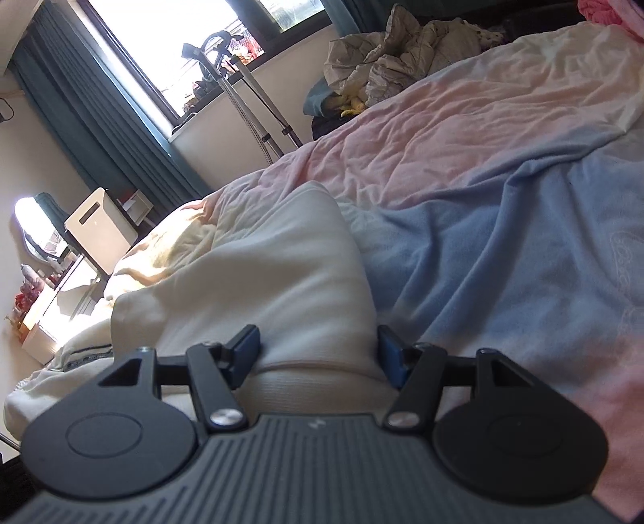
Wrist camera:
- Give me the depth of pixel (x=131, y=149). Give it in m.
= 1.508
- If I'm looking through this camera, how far away is pixel (x=90, y=126)? Give it in m.
= 1.379
- From this vantage point, how far off is pixel (x=412, y=273)? Give it in m.
= 0.201
- What is the depth value of pixel (x=568, y=336)? Give it in m.
= 0.106
